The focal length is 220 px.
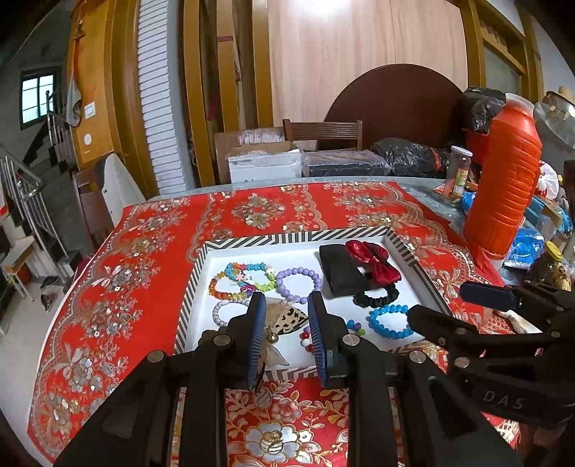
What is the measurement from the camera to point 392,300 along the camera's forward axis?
0.271 m

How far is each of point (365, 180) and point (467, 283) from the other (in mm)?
597

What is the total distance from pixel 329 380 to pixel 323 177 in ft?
2.290

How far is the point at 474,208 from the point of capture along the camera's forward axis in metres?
0.325

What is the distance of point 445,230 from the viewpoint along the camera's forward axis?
41.1cm

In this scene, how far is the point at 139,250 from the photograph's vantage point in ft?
1.326

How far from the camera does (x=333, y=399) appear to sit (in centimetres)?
18.2

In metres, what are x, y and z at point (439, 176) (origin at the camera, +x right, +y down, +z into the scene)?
(0.708, -0.303, 0.821)

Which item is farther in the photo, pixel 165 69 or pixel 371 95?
pixel 371 95

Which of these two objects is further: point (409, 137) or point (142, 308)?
point (409, 137)

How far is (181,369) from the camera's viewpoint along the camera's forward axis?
6.4 centimetres

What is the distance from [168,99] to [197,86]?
0.170 meters

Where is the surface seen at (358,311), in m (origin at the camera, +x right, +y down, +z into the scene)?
(0.094, 0.093, 0.273)

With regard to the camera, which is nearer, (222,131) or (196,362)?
(196,362)

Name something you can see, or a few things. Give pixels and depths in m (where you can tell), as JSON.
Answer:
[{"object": "tall orange flask", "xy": [503, 179]}, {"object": "leopard-print bow", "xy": [287, 317], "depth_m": 0.264}]

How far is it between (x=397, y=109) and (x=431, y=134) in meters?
0.295

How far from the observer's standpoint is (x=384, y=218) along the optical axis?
1.538 feet

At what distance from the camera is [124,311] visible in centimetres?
27.2
